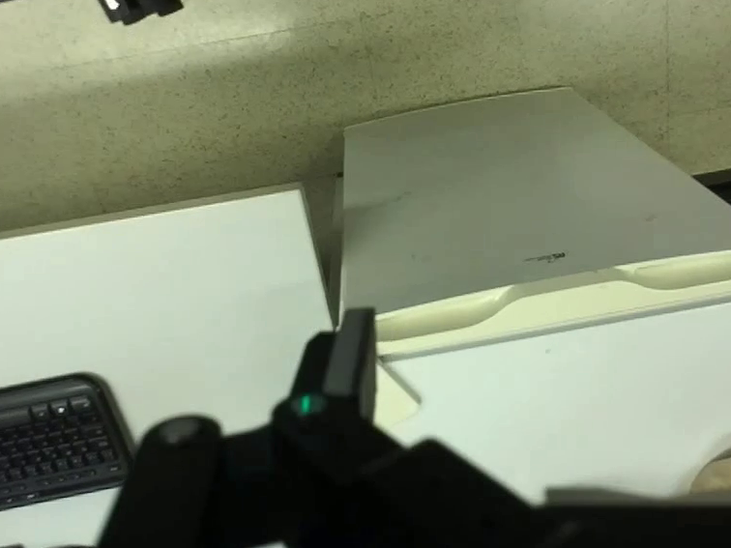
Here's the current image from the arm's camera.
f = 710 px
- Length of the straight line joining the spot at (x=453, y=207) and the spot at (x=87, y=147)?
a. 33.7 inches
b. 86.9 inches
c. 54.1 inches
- a
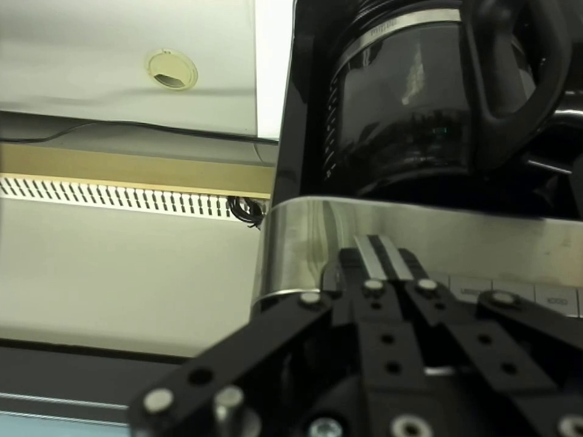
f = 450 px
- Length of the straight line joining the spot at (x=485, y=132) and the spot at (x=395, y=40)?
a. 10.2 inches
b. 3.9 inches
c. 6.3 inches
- b
